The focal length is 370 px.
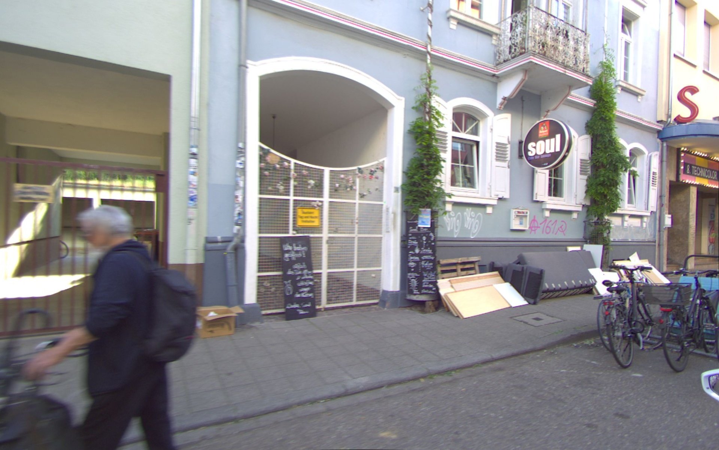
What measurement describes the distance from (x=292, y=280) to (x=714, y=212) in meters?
18.1

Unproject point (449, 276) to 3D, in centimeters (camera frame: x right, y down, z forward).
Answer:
(160, 85, 672)

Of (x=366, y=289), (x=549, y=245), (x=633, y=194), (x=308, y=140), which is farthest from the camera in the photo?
(x=633, y=194)

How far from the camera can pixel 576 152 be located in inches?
366

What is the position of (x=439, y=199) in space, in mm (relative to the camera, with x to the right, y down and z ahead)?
(1479, -511, 7014)

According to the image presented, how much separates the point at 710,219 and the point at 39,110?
73.0ft

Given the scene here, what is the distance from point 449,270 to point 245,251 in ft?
12.4

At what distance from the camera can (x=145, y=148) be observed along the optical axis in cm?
903

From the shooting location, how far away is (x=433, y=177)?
22.1ft

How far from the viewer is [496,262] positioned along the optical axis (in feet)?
25.2

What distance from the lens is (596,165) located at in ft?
31.1

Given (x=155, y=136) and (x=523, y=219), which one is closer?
(x=523, y=219)

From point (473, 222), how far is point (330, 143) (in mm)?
3904

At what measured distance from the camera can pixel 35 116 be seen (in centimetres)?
800

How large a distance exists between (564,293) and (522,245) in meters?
1.27

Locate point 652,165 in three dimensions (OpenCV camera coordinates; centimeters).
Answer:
(887, -183, 1128)

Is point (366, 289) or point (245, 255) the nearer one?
point (245, 255)

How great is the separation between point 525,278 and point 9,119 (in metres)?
11.1

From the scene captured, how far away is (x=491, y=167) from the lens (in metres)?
7.77

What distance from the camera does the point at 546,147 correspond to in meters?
7.54

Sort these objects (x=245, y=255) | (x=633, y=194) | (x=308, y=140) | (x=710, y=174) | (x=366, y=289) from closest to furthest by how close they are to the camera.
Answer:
1. (x=245, y=255)
2. (x=366, y=289)
3. (x=308, y=140)
4. (x=633, y=194)
5. (x=710, y=174)

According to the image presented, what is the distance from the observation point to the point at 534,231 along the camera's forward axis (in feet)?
28.1

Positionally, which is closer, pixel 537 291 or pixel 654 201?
pixel 537 291
